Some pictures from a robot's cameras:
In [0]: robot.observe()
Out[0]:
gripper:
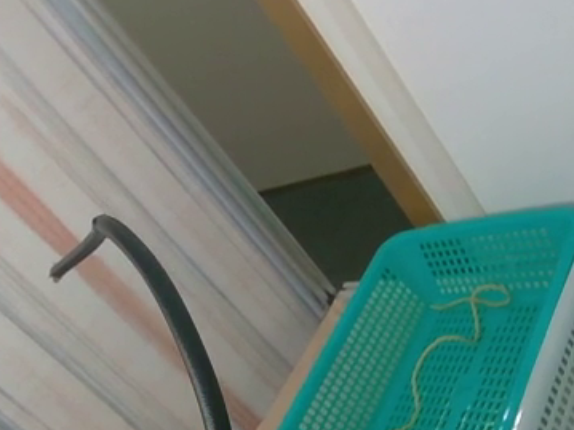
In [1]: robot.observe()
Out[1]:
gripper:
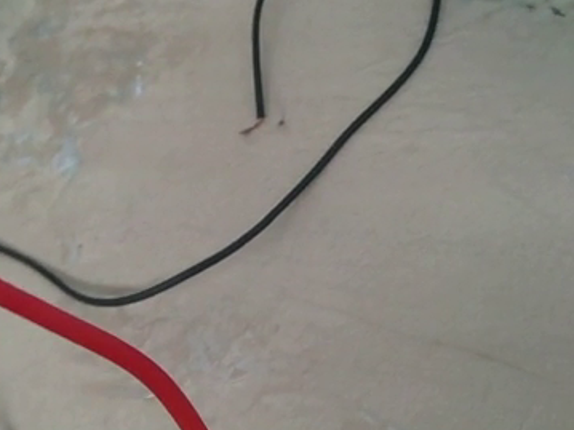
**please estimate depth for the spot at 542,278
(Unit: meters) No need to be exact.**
0.21 meters.

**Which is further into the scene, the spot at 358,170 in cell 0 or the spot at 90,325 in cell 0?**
The spot at 358,170 in cell 0.

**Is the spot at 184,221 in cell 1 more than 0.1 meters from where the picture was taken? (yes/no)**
Yes.

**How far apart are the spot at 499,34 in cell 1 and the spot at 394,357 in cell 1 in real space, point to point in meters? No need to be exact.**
0.13 meters.

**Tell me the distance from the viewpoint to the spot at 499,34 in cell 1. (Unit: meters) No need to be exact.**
0.25 meters.

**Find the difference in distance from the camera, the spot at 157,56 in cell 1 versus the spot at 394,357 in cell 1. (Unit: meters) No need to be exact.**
0.07 meters.

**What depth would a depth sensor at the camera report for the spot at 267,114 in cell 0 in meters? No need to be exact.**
3.22 meters.

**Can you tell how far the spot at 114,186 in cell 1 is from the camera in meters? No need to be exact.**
0.25 meters.

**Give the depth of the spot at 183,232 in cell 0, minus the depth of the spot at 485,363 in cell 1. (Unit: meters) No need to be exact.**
0.72 meters.

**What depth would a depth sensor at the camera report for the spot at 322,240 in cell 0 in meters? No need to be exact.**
2.94 meters.

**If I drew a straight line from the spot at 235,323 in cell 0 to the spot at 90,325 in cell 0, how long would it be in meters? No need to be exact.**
0.24 meters.

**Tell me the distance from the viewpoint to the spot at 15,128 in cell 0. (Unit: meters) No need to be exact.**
0.78 meters.

